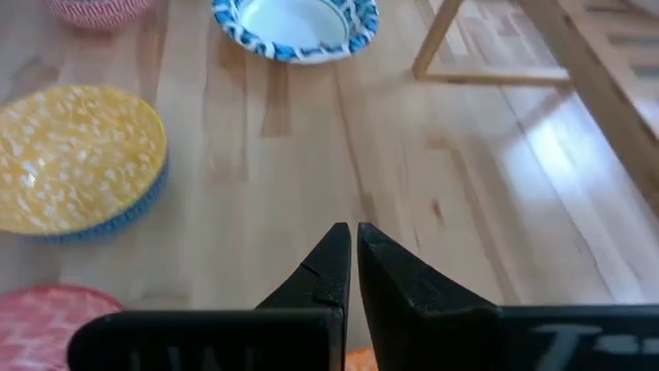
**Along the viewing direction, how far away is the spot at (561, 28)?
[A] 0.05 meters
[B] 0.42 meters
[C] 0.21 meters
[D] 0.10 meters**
C

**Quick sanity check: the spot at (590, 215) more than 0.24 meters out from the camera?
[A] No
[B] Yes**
B

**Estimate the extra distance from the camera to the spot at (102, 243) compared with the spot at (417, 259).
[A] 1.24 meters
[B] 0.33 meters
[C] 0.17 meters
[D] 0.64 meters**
C

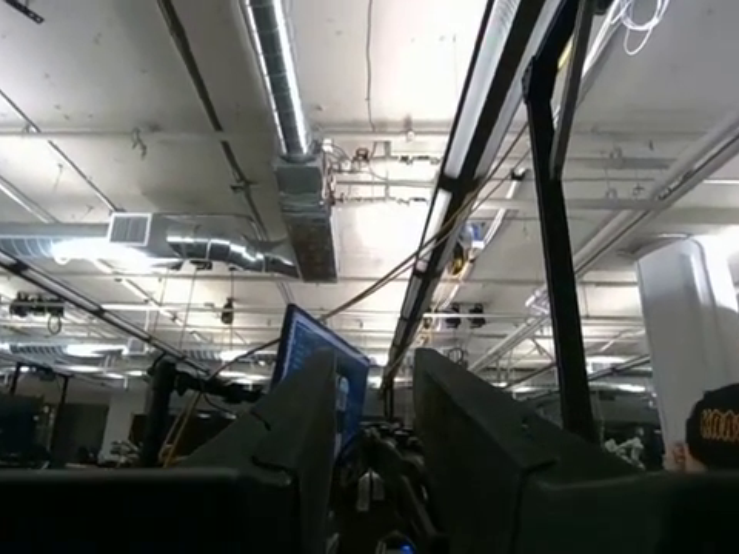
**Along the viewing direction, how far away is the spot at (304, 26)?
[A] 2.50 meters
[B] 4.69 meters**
A

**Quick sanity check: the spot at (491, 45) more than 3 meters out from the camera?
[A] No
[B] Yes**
A

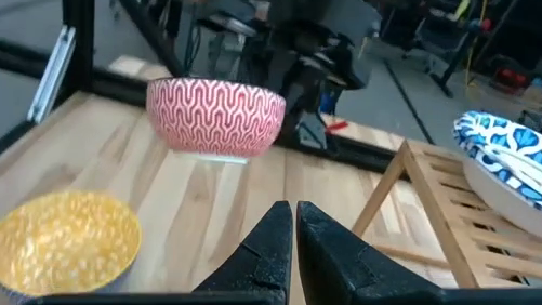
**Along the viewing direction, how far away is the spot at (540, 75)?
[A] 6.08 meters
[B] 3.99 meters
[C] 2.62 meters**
B

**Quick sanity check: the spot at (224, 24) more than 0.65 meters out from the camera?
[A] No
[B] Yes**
A

